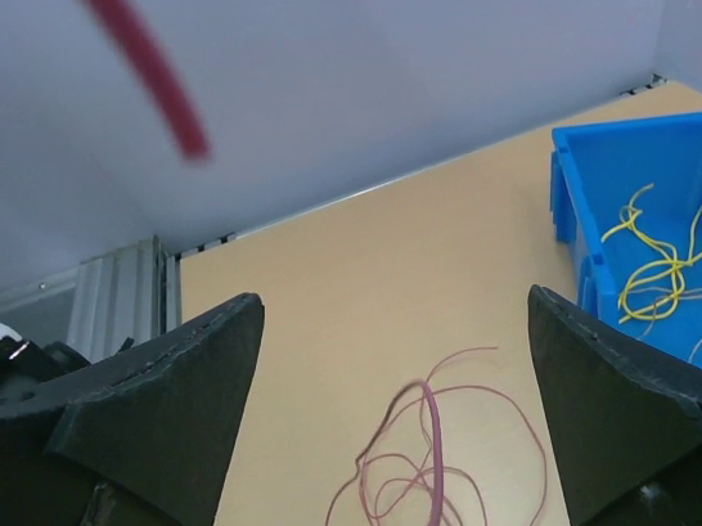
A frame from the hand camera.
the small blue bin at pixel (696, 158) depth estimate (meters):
0.459
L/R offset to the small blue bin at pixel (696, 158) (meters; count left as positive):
-0.266
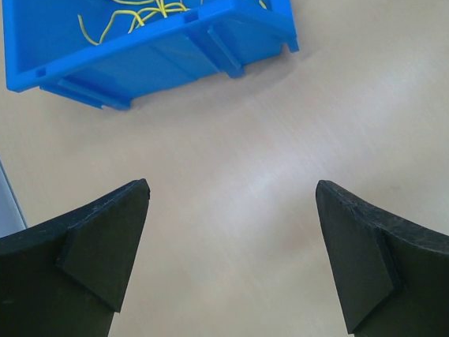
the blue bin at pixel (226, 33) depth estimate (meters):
0.235
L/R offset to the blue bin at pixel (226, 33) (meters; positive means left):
+0.007
